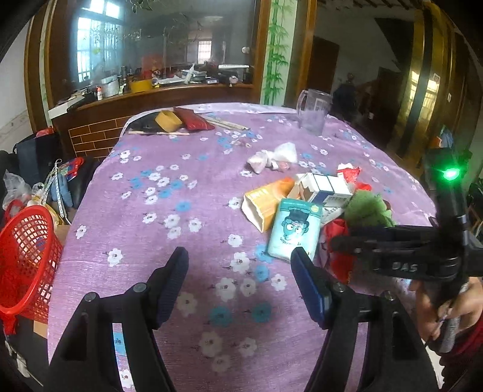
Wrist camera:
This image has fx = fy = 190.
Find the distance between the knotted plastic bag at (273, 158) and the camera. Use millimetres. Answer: I'd estimate 351mm.
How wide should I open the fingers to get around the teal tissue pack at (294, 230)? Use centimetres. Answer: It's about 5.7cm across.
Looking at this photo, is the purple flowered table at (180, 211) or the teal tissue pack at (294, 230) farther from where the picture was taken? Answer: the purple flowered table
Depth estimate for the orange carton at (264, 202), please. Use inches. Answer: Close to 9.9in.
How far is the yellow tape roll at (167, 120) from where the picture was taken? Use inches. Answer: Somewhere near 17.1in.
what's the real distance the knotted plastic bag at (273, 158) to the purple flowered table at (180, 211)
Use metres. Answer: Around 0.201m, point to point.
